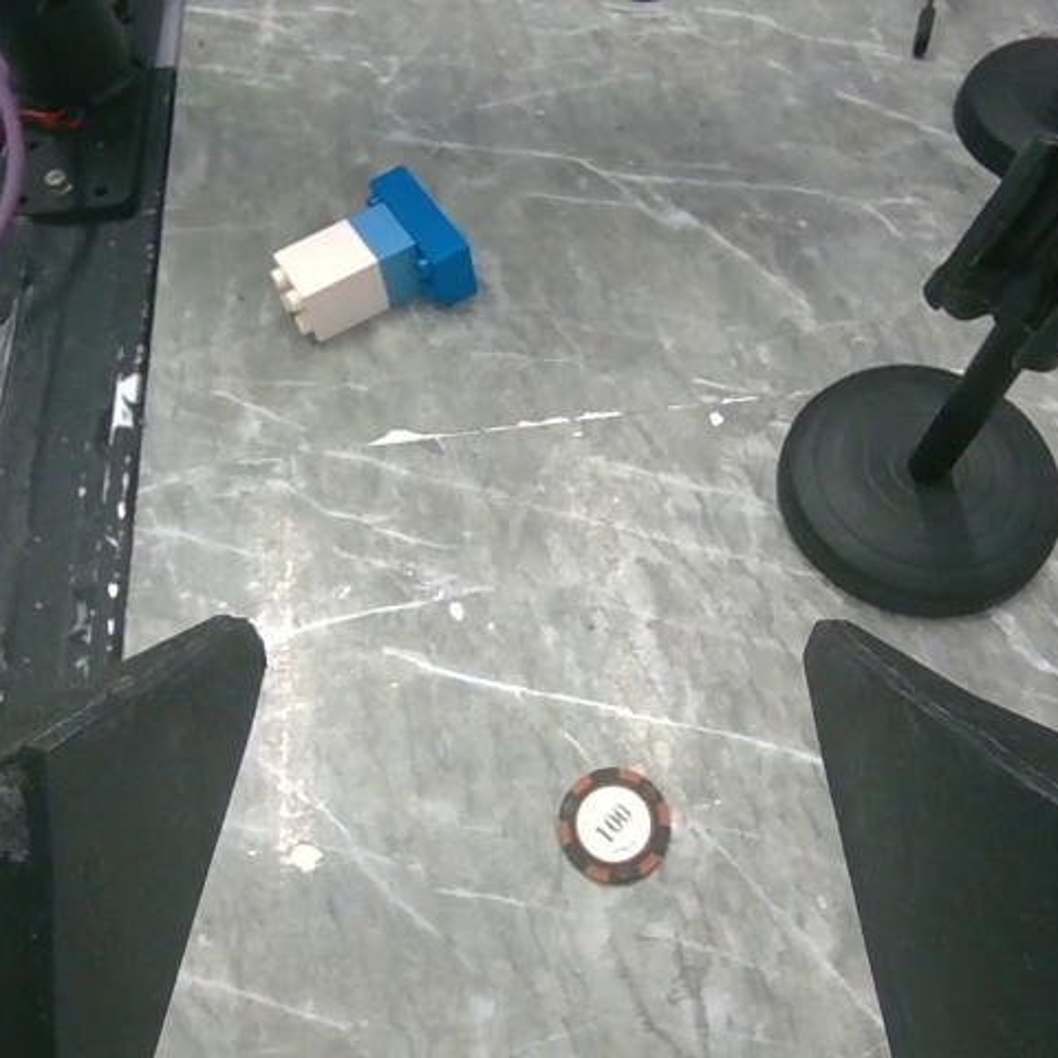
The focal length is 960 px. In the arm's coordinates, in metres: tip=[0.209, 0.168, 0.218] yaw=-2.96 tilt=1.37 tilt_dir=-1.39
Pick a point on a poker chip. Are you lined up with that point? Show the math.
Poker chip: at (616, 825)
Where the gripper would land if lowered vertically: (556, 867)
Error right in the image ≈ 0.022 m
Error up in the image ≈ 0.014 m
Image right, in the arm's axes = (cos(yaw), sin(yaw)) = (cos(-2.96), sin(-2.96)) = (-0.984, -0.181)
Image up, in the arm's axes = (-sin(yaw), cos(yaw)) = (0.181, -0.984)
Move = error right × image right + error up × image up = 0.022 × (-0.984, -0.181) + 0.014 × (0.181, -0.984) = (-0.019, -0.018) m
Target = tip + move = (0.209, 0.168) + (-0.019, -0.018) = (0.190, 0.150) m
Distance to move = √((-0.019)² + (-0.018)²) = 0.026 m
Lined up (within 0.02 m)? 0.026 ≥ 0.02, so no
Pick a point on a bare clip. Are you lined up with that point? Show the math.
Bare clip: at (1054, 221)
Where the gripper would land if lowered vertically: (556, 867)
Error right in the image ≈ 0.129 m
Error up in the image ≈ 0.126 m
Image right, in the arm's axes = (cos(yaw), sin(yaw)) = (cos(-2.96), sin(-2.96)) = (-0.984, -0.181)
Image up, in the arm's axes = (-sin(yaw), cos(yaw)) = (0.181, -0.984)
Move = error right × image right + error up × image up = 0.129 × (-0.984, -0.181) + 0.126 × (0.181, -0.984) = (-0.104, -0.147) m
Target = tip + move = (0.209, 0.168) + (-0.104, -0.147) = (0.105, 0.021) m
Distance to move = √((-0.104)² + (-0.147)²) = 0.180 m
Lined up (within 0.02 m)? 0.180 ≥ 0.02, so no
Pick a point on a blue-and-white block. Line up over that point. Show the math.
Blue-and-white block: at (371, 254)
Where the gripper would land if lowered vertically: (556, 867)
Error right in the image ≈ -0.084 m
Error up in the image ≈ 0.258 m
Image right, in the arm's axes = (cos(yaw), sin(yaw)) = (cos(-2.96), sin(-2.96)) = (-0.984, -0.181)
Image up, in the arm's axes = (-sin(yaw), cos(yaw)) = (0.181, -0.984)
Move = error right × image right + error up × image up = -0.084 × (-0.984, -0.181) + 0.258 × (0.181, -0.984) = (0.129, -0.239) m
Target = tip + move = (0.209, 0.168) + (0.129, -0.239) = (0.338, -0.071) m
Distance to move = √(0.129² + (-0.239)²) = 0.272 m
Lined up before moving (within 0.02 m)? 0.272 ≥ 0.02, so no
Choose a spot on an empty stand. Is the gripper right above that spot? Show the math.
Empty stand: at (933, 486)
Where the gripper would land if lowered vertically: (556, 867)
Error right in the image ≈ 0.152 m
Error up in the image ≈ 0.143 m
Image right, in the arm's axes = (cos(yaw), sin(yaw)) = (cos(-2.96), sin(-2.96)) = (-0.984, -0.181)
Image up, in the arm's axes = (-sin(yaw), cos(yaw)) = (0.181, -0.984)
Move = error right × image right + error up × image up = 0.152 × (-0.984, -0.181) + 0.143 × (0.181, -0.984) = (-0.124, -0.168) m
Target = tip + move = (0.209, 0.168) + (-0.124, -0.168) = (0.085, 0.000) m
Distance to move = √((-0.124)² + (-0.168)²) = 0.209 m
Lined up (within 0.02 m)? 0.209 ≥ 0.02, so no
